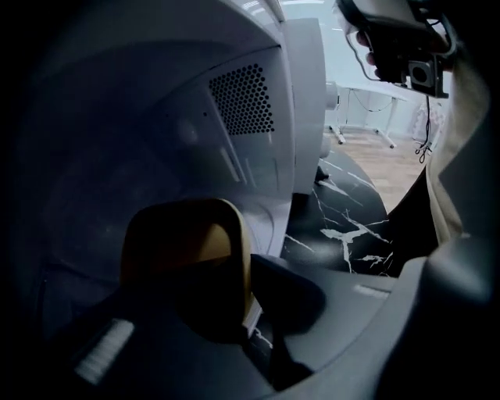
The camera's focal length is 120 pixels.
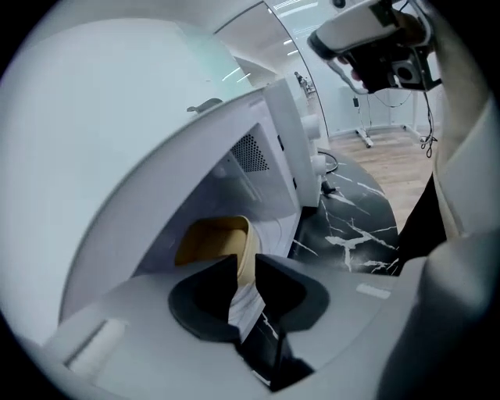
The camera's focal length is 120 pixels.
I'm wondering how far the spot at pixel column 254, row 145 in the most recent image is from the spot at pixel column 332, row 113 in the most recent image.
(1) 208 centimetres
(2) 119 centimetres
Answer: 1
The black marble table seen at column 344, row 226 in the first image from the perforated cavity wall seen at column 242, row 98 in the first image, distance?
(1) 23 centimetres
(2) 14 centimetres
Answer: 1
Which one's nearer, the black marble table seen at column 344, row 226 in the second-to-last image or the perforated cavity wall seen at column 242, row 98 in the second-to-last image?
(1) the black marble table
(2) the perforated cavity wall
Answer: 2
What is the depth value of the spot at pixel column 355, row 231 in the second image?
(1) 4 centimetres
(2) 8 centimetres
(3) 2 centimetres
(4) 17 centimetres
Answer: 4
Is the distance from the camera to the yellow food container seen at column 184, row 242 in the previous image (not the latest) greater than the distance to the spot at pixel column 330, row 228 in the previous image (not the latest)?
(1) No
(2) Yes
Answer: 1
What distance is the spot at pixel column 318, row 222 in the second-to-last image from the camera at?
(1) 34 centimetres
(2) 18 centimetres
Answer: 2
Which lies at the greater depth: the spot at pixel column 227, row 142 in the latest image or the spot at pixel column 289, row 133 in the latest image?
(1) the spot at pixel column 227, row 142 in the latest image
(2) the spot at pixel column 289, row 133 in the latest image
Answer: 2
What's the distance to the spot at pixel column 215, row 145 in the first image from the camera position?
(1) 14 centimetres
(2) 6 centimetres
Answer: 1
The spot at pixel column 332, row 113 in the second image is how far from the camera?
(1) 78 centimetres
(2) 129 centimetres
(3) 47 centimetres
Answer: 2
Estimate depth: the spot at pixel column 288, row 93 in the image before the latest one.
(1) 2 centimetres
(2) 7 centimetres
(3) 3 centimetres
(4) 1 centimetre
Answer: 2
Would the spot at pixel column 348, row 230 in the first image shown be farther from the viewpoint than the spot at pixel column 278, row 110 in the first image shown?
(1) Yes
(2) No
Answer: 1
